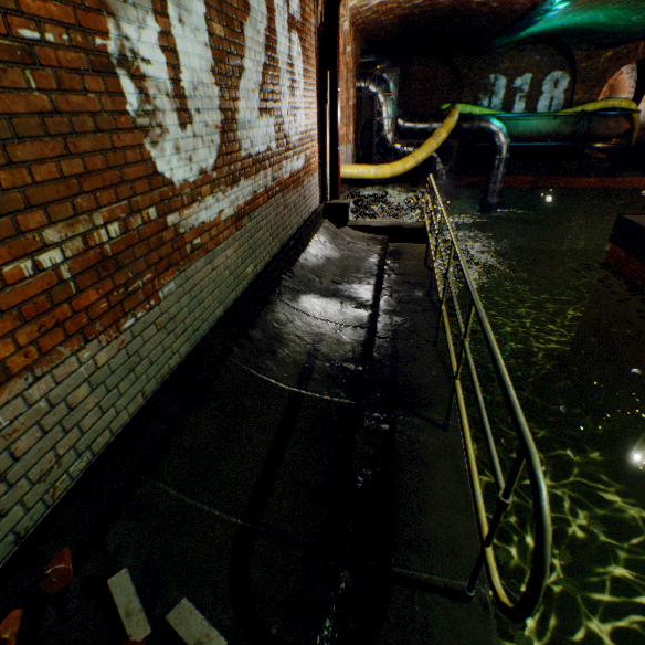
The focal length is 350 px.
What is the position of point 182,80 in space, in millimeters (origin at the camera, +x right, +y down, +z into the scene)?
(-1023, -1780, 2520)

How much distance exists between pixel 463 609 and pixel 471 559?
0.93ft

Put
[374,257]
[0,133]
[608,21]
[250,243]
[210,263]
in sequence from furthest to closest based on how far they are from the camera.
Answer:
[608,21] → [374,257] → [250,243] → [210,263] → [0,133]

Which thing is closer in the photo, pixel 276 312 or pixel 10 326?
pixel 10 326

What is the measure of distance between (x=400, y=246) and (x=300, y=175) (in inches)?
97.4

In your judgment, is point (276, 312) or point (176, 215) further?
point (276, 312)

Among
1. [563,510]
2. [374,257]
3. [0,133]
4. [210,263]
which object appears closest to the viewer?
[0,133]

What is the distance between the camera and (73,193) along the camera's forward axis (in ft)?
5.77

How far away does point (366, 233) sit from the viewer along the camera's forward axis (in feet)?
24.2

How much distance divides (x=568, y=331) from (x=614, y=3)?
10.2 meters

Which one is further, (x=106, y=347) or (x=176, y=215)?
(x=176, y=215)

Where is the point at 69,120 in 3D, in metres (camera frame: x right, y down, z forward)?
(-1.25, -0.99, 1.69)

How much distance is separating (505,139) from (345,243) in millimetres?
9198

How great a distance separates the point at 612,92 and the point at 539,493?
43.8 meters

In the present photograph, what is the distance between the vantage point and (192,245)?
9.39 feet

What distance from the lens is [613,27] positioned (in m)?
12.1

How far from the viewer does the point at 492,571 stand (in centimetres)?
167

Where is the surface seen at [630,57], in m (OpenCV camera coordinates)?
(13.84, -11.93, 15.64)

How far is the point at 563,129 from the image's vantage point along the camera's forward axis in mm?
14168

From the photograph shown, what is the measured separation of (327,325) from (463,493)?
2283mm

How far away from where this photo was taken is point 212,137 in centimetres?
300

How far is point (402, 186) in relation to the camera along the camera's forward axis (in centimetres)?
1106

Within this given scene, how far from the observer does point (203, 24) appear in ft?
8.88
